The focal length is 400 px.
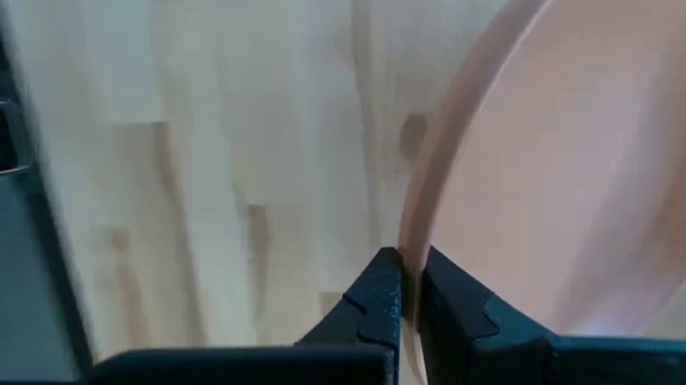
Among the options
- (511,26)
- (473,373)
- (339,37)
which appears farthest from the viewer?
(339,37)

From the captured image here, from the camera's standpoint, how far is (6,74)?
270 mm

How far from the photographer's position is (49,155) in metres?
0.282

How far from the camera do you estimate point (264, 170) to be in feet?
0.850

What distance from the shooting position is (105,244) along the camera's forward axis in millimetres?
294

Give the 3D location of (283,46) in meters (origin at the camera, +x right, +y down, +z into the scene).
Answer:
(-0.034, -0.086, 0.237)

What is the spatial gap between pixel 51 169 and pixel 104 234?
0.183 ft

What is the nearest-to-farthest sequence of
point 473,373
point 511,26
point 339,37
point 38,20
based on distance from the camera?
point 473,373, point 511,26, point 339,37, point 38,20

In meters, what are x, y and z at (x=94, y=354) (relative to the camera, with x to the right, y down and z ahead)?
(-0.195, 0.128, 0.322)

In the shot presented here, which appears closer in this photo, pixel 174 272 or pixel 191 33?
pixel 191 33

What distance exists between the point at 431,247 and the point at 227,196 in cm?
19.6

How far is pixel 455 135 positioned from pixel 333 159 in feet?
0.539

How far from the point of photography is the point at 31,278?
0.310 meters

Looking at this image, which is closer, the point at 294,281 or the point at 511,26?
the point at 511,26

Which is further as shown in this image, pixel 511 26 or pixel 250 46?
pixel 250 46

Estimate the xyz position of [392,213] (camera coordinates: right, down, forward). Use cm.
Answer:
(3.2, 1.3, 25.2)

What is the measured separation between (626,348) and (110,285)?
33.8 cm

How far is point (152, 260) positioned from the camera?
291 mm

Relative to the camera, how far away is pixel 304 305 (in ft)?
0.919

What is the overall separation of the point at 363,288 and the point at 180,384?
4.6 cm

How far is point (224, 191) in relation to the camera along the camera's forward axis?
268 millimetres

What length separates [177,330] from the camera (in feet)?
0.995

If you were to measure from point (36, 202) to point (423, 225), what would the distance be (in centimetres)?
30.8
